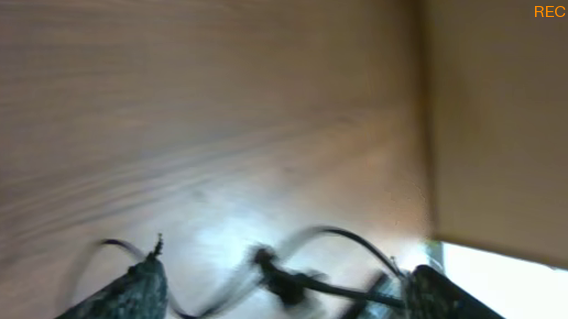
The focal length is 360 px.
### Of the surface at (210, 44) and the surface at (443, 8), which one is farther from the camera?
surface at (443, 8)

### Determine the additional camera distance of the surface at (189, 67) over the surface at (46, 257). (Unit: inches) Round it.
3

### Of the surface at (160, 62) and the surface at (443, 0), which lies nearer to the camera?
surface at (160, 62)

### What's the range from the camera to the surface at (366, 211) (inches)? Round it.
25

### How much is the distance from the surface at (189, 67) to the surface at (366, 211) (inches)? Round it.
16

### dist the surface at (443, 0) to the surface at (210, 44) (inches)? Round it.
27

